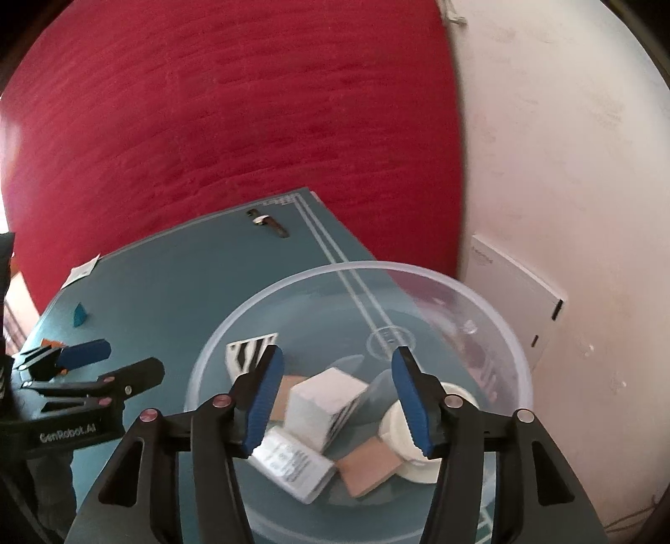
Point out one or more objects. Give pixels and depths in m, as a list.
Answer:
- bowl (517, 347): 0.138 m

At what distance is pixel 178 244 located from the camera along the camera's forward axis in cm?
45.4

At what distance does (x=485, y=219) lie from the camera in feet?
2.296

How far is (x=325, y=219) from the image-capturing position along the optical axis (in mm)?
431

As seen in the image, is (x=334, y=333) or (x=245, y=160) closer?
(x=334, y=333)

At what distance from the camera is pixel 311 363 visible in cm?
19.5

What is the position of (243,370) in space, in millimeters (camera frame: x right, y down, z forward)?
(-61, 58, 157)

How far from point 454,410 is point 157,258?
1.715 feet

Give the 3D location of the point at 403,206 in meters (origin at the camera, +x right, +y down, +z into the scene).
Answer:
(0.197, -0.226, 0.718)

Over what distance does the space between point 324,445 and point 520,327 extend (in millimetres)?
750

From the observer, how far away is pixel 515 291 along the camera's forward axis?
62.4 centimetres

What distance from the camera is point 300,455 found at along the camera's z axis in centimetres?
11.5

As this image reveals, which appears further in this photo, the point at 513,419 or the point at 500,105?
the point at 500,105

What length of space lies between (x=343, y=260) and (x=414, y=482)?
251 mm

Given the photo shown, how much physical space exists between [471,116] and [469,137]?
0.233 feet

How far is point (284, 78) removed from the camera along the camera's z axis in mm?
465

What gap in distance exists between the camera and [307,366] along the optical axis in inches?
7.58

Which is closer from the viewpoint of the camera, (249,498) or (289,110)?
(249,498)
